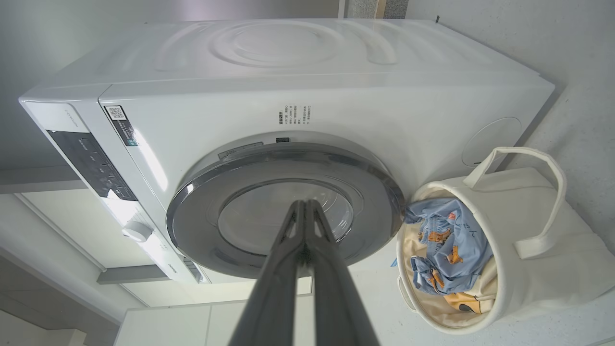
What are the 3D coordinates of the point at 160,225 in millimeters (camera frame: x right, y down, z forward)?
(-314, 115, 502)

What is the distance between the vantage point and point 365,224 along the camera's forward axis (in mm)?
531

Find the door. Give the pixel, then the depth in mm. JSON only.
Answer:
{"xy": [230, 226], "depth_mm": 518}

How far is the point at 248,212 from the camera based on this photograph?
0.504 meters

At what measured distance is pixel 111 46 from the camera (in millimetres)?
479

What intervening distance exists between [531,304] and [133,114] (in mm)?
601

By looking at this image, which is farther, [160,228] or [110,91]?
[160,228]

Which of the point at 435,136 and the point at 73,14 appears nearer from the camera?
the point at 435,136

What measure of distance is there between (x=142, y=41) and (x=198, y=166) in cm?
34.7

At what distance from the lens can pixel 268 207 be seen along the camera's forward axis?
508mm

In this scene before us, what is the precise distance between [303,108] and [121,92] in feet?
0.840

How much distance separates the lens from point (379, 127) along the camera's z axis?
385 mm

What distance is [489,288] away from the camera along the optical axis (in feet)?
1.230

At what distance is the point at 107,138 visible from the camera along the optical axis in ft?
1.143

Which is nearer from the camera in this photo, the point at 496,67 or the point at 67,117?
the point at 67,117

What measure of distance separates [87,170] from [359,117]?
1.538ft

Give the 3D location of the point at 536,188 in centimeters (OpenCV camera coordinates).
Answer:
(38.0, 2.8, 37.6)

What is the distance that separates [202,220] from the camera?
18.28 inches
